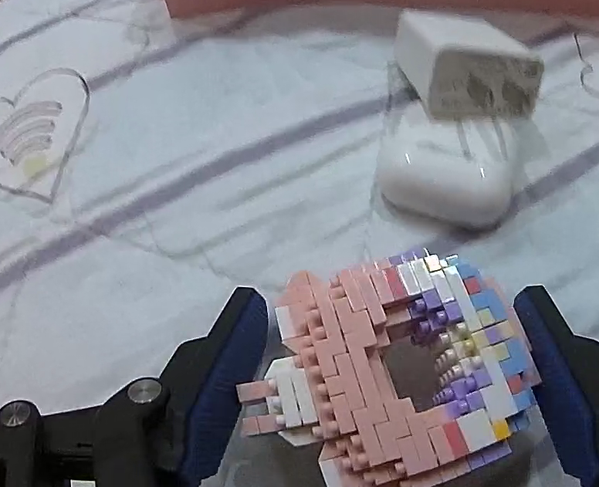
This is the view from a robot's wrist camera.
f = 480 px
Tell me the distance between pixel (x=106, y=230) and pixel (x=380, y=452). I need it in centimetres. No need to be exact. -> 11
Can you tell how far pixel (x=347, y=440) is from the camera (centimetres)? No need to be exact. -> 9
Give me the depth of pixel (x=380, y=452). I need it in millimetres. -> 84
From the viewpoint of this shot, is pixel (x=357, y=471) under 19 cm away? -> Yes.
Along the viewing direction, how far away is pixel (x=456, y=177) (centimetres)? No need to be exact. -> 13
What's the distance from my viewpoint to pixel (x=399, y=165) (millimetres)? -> 141
